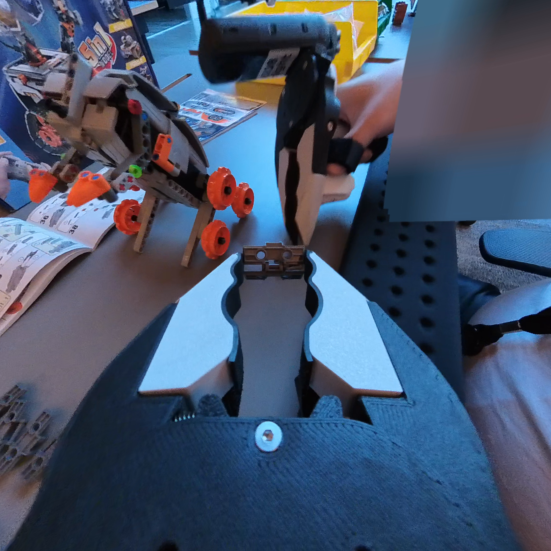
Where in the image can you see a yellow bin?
(354, 36)

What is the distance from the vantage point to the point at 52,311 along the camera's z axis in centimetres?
22.4

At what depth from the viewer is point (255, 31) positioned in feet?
0.572

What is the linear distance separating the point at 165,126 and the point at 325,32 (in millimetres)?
158

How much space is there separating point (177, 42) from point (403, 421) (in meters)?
4.684

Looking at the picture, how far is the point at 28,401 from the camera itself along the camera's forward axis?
0.179m

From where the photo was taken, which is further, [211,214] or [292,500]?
[211,214]

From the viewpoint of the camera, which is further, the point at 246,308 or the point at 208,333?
the point at 246,308

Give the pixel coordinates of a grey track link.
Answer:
(273,269)

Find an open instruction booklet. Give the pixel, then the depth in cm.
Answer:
[36, 238], 25.5 cm

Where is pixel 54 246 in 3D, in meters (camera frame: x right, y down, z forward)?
(-0.236, -0.031, 0.248)

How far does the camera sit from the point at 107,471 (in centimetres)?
4.5

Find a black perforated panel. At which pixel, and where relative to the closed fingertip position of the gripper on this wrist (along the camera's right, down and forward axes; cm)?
(402,268), offset (11.4, 0.8, 5.4)

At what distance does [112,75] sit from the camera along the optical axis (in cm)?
14.2

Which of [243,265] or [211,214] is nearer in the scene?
[243,265]

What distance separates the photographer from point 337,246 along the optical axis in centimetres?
25.2

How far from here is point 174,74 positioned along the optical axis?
619 millimetres

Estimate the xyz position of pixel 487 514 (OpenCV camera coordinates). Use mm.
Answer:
(39, 44, 43)

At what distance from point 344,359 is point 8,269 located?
1.086 feet

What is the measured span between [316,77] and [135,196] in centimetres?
26.5

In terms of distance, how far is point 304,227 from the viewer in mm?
221
